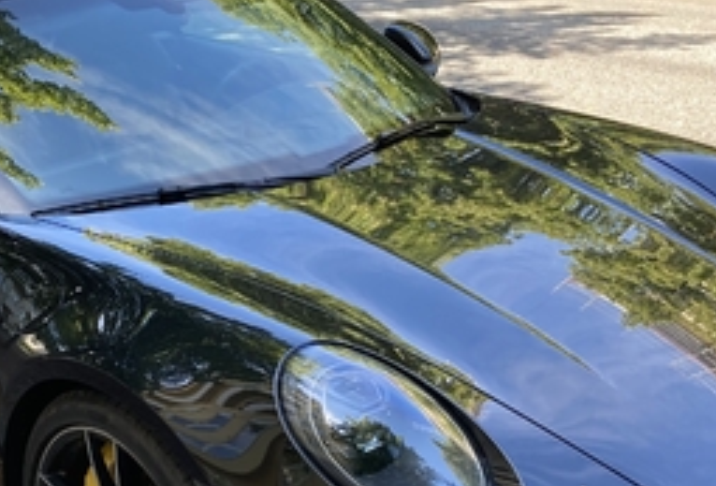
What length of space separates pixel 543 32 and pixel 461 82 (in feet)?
7.58

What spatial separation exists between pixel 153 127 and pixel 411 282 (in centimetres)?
82

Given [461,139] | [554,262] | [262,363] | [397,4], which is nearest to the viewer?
[262,363]

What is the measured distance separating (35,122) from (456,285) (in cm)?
107

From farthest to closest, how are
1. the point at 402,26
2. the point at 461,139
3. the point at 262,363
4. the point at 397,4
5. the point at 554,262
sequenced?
1. the point at 397,4
2. the point at 402,26
3. the point at 461,139
4. the point at 554,262
5. the point at 262,363

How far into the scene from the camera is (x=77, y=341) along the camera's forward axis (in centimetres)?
276

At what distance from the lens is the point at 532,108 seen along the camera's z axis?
426 centimetres

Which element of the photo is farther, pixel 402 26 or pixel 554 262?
pixel 402 26

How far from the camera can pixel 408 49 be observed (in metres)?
4.55

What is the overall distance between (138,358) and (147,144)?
0.80m

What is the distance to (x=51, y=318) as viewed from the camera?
9.31 ft

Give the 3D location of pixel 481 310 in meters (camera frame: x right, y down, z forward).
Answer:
(0.24, 0.13, 2.84)

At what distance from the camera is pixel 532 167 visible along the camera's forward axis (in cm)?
360

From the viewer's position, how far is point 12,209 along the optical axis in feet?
10.1

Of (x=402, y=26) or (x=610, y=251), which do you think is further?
(x=402, y=26)

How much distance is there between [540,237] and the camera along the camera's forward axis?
125 inches

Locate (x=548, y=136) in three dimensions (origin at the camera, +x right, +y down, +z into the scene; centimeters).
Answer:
(50, -28, 390)

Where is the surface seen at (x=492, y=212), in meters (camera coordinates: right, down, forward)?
(0.30, -0.07, 3.27)

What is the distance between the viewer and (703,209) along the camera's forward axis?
3.53m

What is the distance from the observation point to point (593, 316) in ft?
9.47

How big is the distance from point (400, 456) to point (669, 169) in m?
1.61

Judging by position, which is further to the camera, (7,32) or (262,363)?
(7,32)

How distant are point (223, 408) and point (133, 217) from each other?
2.27 ft
